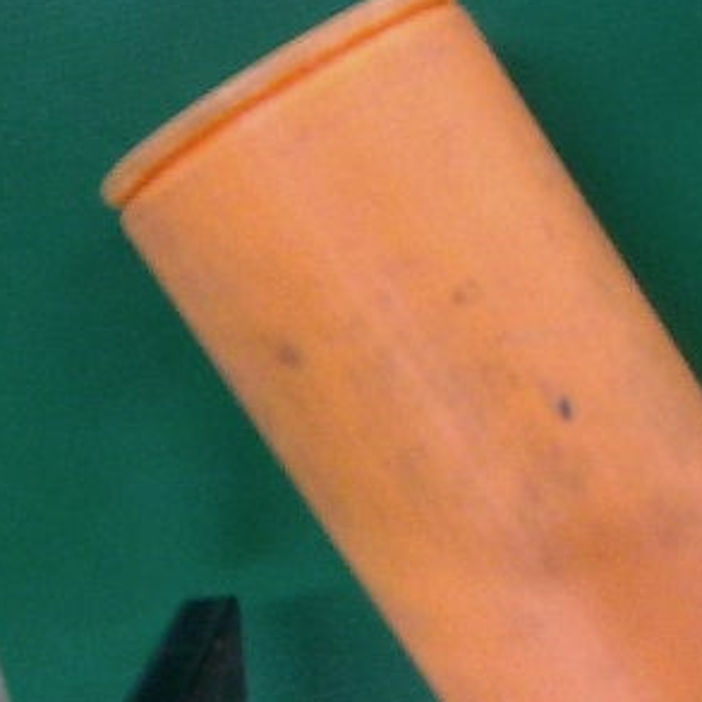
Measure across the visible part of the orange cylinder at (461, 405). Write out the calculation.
Real size ≈ 4.4 cm
Edge pixels: (308, 503), (639, 292)
Size in the image = √((639 − 308)² + (503 − 292)²) = 393 px
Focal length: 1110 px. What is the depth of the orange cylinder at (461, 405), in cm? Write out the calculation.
Distance = focal length × real size ÷ size in the image = 1110 × 4.4 ÷ 393 = 12.4 cm
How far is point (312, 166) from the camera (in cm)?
11.3
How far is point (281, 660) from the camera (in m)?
0.15
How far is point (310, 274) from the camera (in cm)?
11.5
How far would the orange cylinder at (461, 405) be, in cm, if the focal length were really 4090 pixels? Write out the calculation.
Distance = focal length × real size ÷ size in the image = 4090 × 4.4 ÷ 393 = 45.8 cm
